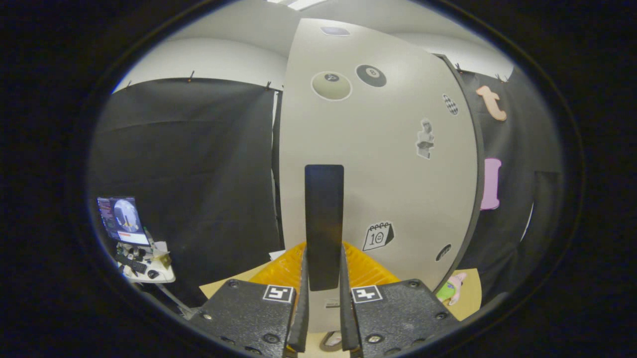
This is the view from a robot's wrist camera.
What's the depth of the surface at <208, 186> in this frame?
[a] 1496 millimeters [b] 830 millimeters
b
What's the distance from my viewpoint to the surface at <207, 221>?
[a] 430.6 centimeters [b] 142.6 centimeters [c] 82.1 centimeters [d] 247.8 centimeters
c
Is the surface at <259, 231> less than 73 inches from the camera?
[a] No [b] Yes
b
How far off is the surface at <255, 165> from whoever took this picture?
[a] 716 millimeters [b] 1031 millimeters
b
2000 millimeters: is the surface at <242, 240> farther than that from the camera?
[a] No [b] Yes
a
